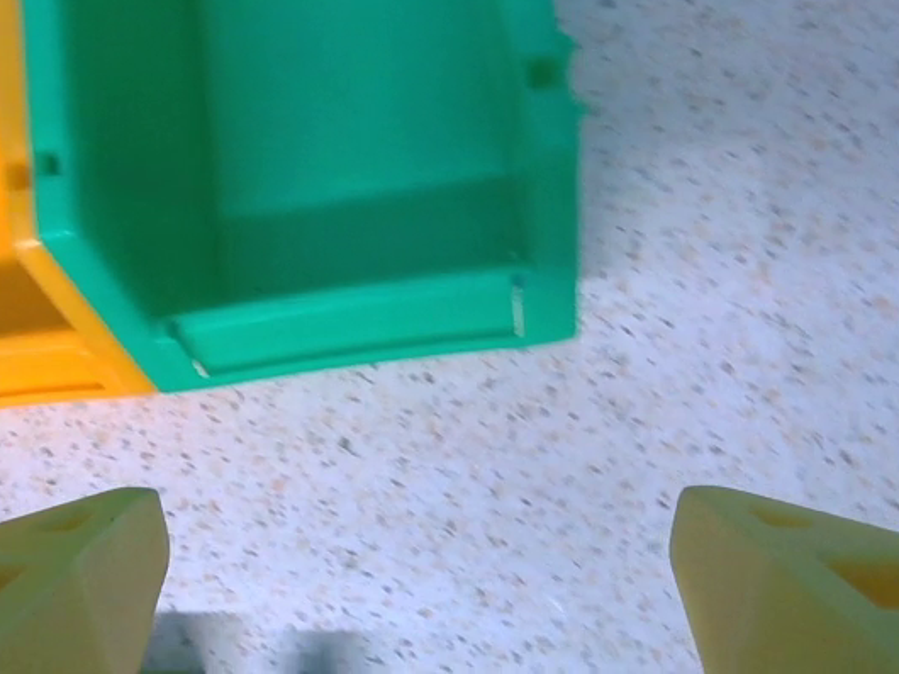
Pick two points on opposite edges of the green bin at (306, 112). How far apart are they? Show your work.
Physical span ≈ 12.1 cm
Edges: (31, 129), (565, 87)
Apparent span = √((565 - 31)² + (129 - 87)²) = 536 px
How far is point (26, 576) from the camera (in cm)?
6.6
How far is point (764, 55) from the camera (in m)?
0.202
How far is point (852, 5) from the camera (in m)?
0.198
